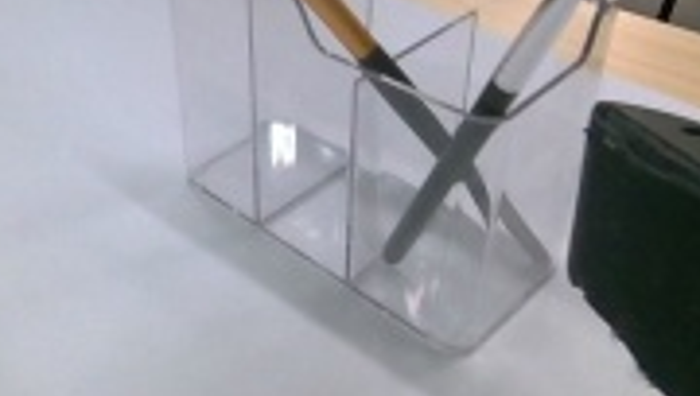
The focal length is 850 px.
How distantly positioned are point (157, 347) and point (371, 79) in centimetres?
10.7

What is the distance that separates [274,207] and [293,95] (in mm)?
50

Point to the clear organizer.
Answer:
(379, 110)

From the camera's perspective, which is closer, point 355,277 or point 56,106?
point 355,277

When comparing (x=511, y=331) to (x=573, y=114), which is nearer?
(x=573, y=114)

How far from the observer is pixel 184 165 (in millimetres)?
338

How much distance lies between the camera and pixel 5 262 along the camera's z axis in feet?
0.944

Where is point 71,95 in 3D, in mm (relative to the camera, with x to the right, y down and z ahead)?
(-127, -46, 373)

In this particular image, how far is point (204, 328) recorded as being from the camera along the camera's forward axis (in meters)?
0.271

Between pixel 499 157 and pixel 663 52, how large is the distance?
0.871 ft

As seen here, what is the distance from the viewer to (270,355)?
26.5 centimetres

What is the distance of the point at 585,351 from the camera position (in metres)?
0.275

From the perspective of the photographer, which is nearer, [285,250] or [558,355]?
[558,355]

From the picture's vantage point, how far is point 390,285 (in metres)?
0.271

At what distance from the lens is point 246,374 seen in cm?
25.8

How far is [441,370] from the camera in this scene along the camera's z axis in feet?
0.869

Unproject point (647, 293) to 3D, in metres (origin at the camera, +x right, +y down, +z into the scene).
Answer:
(0.028, 0.009, 0.093)

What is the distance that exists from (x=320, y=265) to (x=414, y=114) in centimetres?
8.5
